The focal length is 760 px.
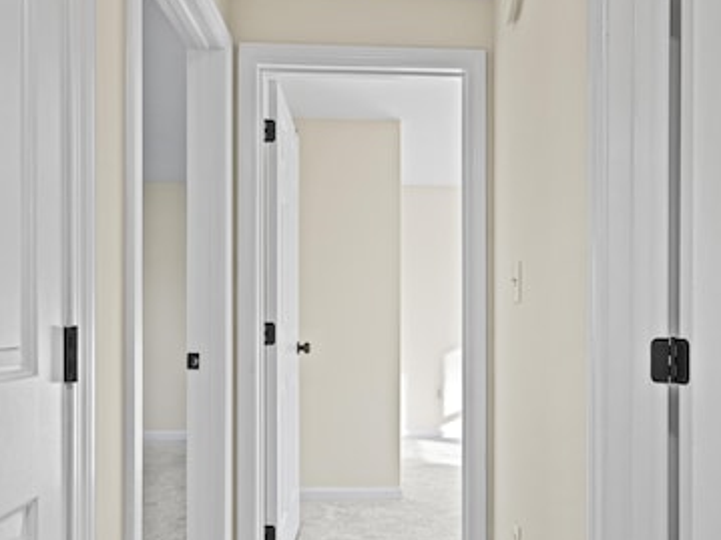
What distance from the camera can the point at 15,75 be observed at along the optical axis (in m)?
1.19

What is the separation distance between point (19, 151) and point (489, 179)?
75.3 inches

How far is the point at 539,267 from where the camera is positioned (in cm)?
209

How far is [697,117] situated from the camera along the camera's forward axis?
1.42 metres

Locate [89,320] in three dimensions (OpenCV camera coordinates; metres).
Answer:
(-0.48, 0.09, 1.39)

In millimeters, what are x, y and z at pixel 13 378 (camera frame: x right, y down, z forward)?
(-512, 162, 1151)

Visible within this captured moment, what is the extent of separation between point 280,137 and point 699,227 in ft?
6.62

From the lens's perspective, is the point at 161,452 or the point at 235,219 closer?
the point at 235,219

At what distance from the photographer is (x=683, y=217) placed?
144 centimetres

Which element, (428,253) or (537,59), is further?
(428,253)

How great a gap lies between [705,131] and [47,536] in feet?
4.47

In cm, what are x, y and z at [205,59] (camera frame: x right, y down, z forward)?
(-53, -73, 275)

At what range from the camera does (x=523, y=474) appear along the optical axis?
2.27m

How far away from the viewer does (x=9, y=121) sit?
1.16 meters

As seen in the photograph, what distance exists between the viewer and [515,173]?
2.45 metres

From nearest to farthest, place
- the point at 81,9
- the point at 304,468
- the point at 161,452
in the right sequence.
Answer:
the point at 81,9 → the point at 304,468 → the point at 161,452

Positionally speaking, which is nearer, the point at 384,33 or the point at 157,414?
the point at 384,33

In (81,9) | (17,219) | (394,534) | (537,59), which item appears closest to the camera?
(17,219)

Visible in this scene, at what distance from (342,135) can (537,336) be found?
2804 millimetres

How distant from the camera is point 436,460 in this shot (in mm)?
5751

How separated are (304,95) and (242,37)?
51.1 inches

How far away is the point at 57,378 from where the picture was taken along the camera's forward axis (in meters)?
1.30

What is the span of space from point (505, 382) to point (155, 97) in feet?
9.70
